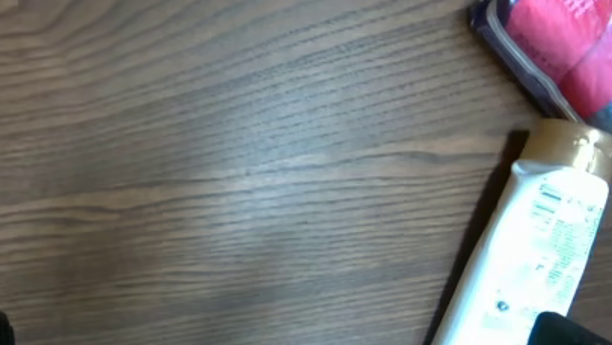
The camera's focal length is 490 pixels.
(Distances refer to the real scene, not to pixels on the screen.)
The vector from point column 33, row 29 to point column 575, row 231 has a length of 32.8cm.
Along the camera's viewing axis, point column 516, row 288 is 28.3cm out.
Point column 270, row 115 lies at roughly 29.6cm from the camera.
